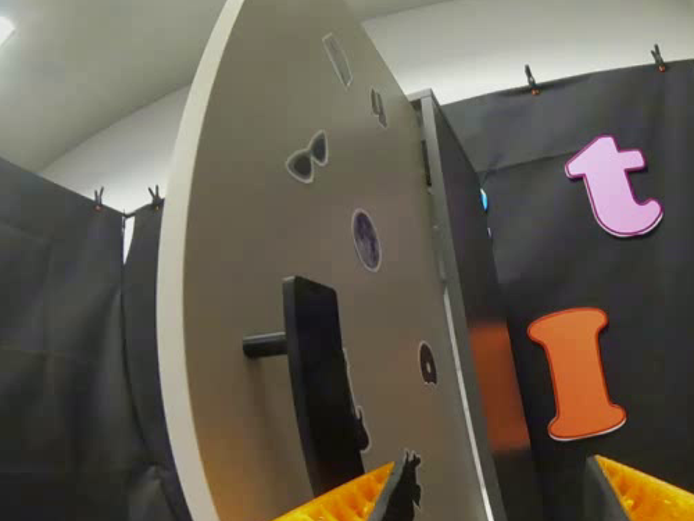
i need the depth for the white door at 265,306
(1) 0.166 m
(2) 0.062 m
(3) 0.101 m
(1)
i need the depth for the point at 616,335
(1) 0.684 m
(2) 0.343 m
(1)
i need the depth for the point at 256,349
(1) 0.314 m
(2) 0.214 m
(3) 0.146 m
(3)
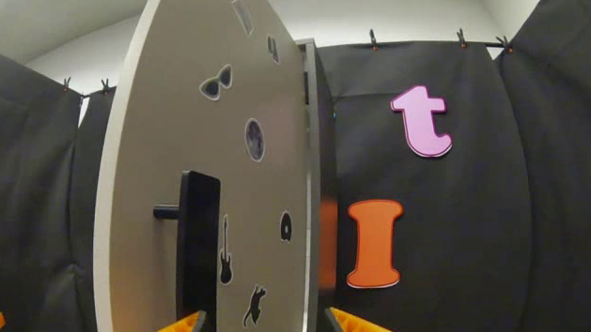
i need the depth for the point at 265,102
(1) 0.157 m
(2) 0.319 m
(2)
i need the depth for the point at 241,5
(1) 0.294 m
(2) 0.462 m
(1)
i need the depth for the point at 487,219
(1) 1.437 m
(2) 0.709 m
(2)
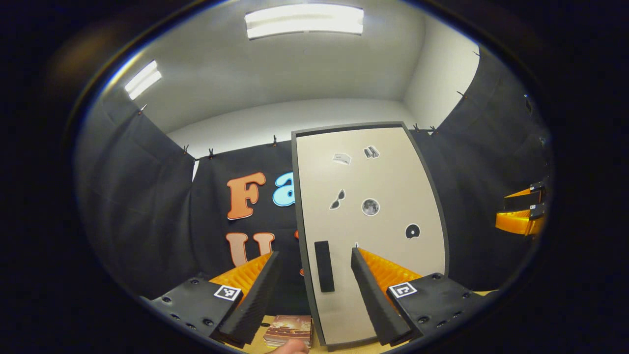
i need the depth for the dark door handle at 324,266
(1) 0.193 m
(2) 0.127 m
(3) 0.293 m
(3)
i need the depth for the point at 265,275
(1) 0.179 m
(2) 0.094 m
(2)
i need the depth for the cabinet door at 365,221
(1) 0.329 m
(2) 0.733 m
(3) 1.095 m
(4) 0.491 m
(1)
